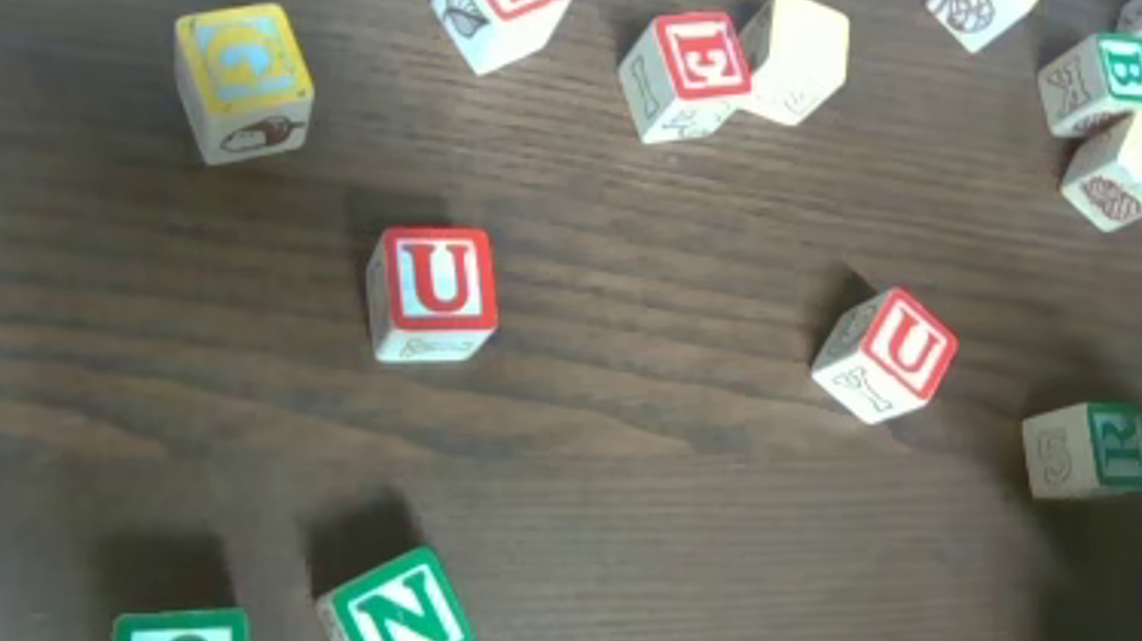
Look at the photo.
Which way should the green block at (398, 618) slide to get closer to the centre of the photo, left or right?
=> right
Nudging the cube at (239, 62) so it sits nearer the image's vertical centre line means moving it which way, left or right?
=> right
